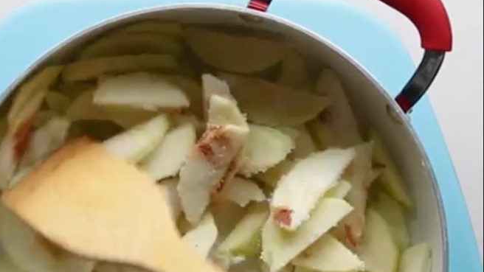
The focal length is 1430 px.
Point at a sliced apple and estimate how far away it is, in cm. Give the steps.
Pixel: (212, 157)
Edges: (189, 220), (233, 102)
Size in pixels = sqrt((233 - 189)^2 + (220 - 102)^2) = 126 px
Real size ≈ 7.3 cm
Depth = focal length * real size / size in pixels = 1430 * 7.3 / 126 = 82.8 cm
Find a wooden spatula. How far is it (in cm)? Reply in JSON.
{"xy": [153, 241], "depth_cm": 79.8}
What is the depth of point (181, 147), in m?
0.843
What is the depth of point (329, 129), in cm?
86.0
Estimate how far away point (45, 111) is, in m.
0.830
